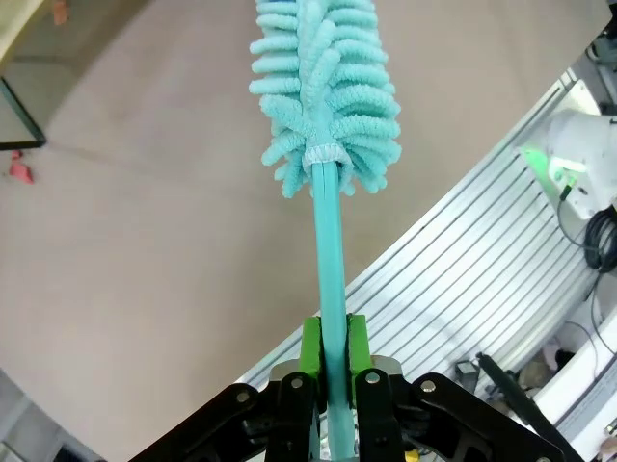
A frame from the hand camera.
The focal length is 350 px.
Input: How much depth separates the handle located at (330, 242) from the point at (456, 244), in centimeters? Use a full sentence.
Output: The extra depth of the point at (456, 244) over the handle located at (330, 242) is 44.3 centimeters.
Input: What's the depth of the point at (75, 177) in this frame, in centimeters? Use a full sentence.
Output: Relative to the camera, the point at (75, 177) sits at a depth of 35.1 centimeters.
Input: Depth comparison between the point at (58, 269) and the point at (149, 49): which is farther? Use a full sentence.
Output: Of the point at (58, 269) and the point at (149, 49), the more distant from the viewpoint is the point at (58, 269).
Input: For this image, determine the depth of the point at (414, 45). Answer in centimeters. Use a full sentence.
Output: Along the camera's viewing axis, the point at (414, 45) is 35.0 centimeters out.
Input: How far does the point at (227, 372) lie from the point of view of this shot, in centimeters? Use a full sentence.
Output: In camera coordinates, the point at (227, 372) has a depth of 43.0 centimeters.
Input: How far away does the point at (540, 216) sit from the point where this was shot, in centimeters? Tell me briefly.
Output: The scene depth at the point at (540, 216) is 57.2 centimeters.
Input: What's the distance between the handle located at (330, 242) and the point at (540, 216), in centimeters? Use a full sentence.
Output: The distance separating the handle located at (330, 242) and the point at (540, 216) is roughly 62.0 centimeters.
